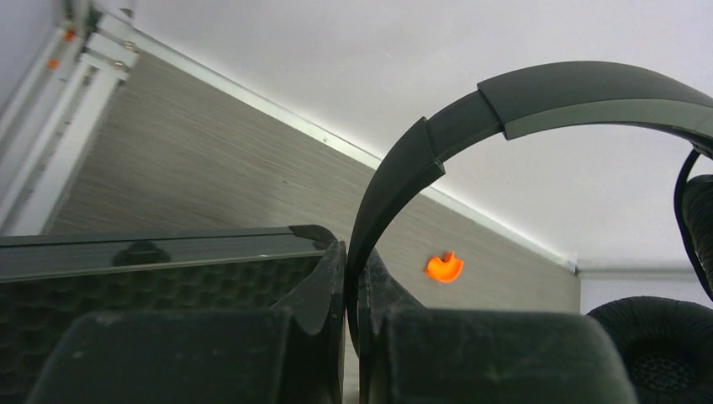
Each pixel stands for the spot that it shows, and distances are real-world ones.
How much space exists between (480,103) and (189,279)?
27.0 centimetres

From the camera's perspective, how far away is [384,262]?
1.970 ft

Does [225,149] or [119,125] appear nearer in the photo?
[119,125]

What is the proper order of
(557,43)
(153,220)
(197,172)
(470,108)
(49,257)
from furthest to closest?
(197,172), (153,220), (557,43), (49,257), (470,108)

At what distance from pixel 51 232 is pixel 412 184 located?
0.420m

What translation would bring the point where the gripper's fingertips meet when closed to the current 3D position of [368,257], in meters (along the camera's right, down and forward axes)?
(0.006, -0.001, -0.033)

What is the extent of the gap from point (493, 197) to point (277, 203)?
0.425 meters

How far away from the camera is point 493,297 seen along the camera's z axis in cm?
75.4

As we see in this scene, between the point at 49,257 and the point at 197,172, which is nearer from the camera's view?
the point at 49,257

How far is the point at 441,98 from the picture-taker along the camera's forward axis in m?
0.455

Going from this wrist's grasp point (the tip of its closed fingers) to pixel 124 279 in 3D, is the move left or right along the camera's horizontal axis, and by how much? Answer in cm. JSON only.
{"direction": "left", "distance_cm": 16.3}

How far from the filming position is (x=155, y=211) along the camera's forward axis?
16.34 inches

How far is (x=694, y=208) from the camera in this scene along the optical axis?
112 millimetres

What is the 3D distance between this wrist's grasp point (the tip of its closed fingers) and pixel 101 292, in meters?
0.212

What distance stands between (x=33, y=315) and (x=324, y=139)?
405mm

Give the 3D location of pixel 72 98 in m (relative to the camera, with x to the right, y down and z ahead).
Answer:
(-0.316, -0.118, 0.401)

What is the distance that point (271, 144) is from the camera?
51.3 centimetres

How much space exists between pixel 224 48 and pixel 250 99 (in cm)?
7.6

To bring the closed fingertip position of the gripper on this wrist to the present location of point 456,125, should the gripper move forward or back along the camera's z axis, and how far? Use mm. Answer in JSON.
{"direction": "back", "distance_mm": 60}

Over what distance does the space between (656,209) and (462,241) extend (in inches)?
12.87

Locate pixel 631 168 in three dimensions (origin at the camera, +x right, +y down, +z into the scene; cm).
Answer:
(39.7, -5.1, 52.0)

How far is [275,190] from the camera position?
506 millimetres

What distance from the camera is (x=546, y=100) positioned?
80mm

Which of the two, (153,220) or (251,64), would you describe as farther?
(251,64)

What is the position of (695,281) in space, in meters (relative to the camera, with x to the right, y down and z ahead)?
(0.777, 0.176, 0.823)

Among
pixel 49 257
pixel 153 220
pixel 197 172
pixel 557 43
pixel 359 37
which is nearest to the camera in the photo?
pixel 49 257

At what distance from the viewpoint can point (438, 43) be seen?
1.230 ft
